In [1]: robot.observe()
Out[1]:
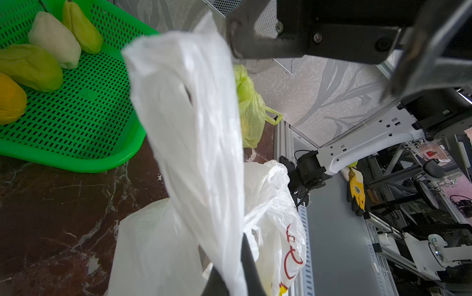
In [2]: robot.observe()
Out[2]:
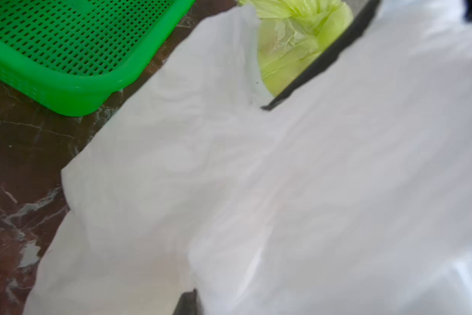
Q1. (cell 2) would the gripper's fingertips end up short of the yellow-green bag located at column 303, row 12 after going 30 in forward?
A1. no

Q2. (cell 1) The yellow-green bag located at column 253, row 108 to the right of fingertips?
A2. yes

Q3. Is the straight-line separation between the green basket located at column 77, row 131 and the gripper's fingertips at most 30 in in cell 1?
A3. yes

